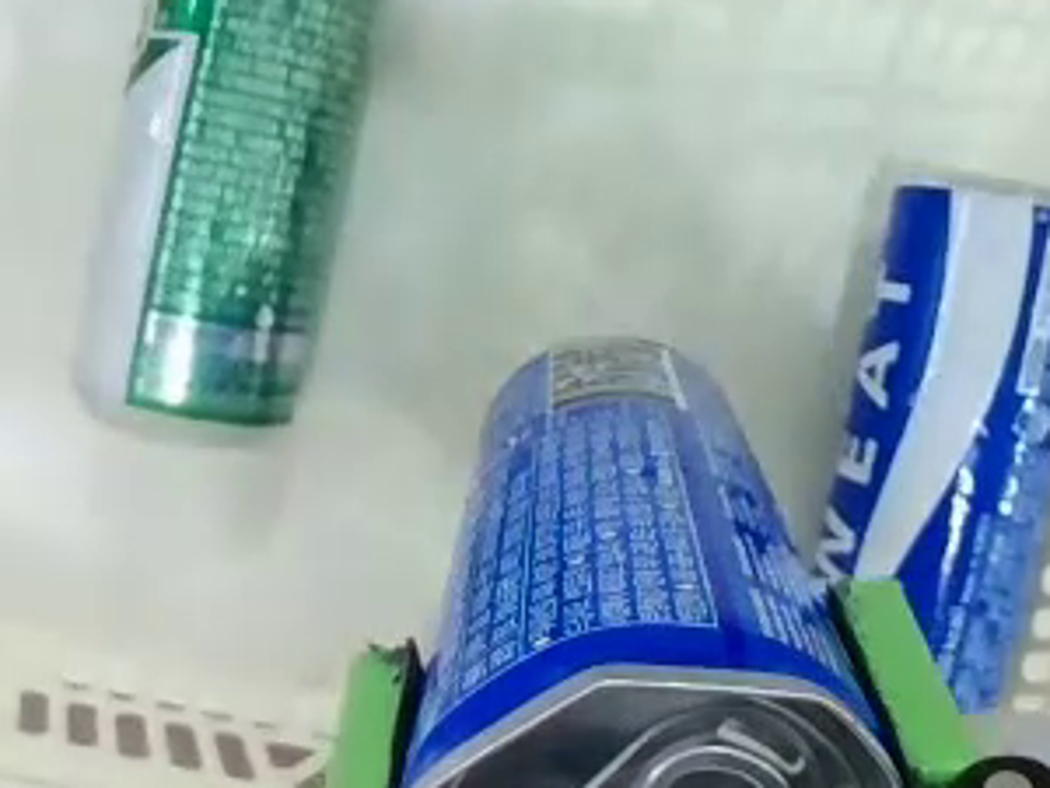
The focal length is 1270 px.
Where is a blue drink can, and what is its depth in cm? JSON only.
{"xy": [642, 681], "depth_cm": 10.0}
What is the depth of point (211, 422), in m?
0.259
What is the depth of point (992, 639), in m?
0.265
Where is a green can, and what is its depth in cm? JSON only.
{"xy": [243, 166], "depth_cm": 25.8}
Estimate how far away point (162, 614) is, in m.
0.301
